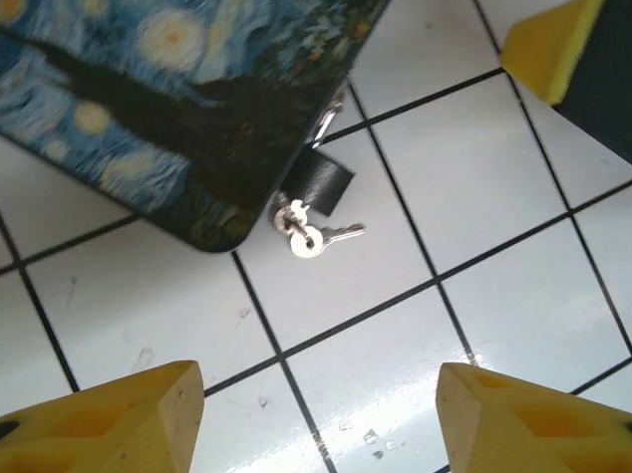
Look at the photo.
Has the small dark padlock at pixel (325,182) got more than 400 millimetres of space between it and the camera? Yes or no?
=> no
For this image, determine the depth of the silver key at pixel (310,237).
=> 219 millimetres
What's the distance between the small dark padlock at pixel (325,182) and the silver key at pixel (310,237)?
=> 31 millimetres
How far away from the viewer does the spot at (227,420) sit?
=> 206 millimetres
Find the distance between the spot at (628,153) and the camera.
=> 122 millimetres
